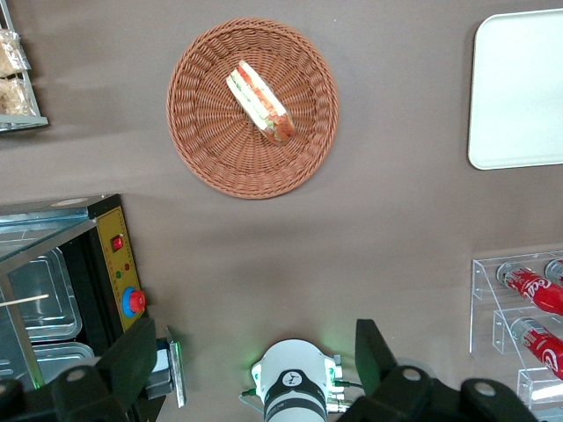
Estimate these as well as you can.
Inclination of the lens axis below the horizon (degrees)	76 deg
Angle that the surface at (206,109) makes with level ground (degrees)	2 deg
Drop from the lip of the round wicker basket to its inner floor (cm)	4.4 cm
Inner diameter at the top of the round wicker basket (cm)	27.5 cm
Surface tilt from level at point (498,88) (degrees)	0 deg
